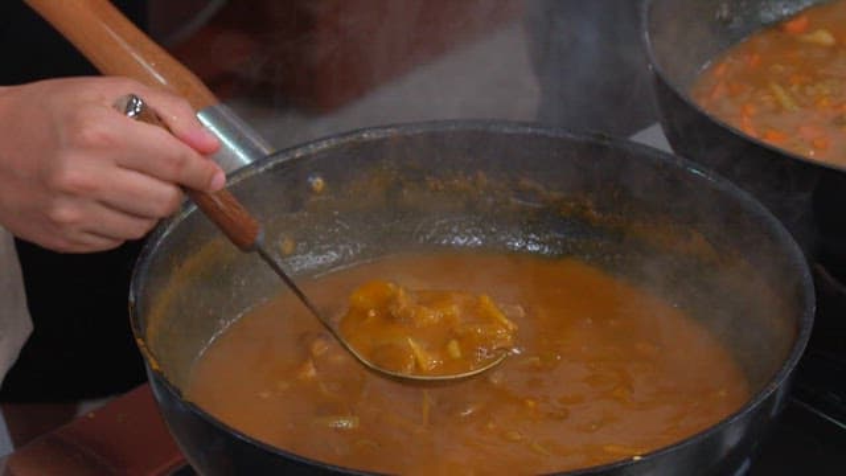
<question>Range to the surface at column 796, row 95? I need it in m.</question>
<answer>About 1.30 meters.</answer>
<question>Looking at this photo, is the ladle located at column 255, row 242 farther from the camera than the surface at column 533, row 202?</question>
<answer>No.</answer>
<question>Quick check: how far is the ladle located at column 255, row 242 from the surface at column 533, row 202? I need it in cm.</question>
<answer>About 23 centimeters.</answer>
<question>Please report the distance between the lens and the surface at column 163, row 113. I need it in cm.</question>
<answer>About 93 centimeters.</answer>
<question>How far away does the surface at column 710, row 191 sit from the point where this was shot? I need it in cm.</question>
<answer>About 102 centimeters.</answer>
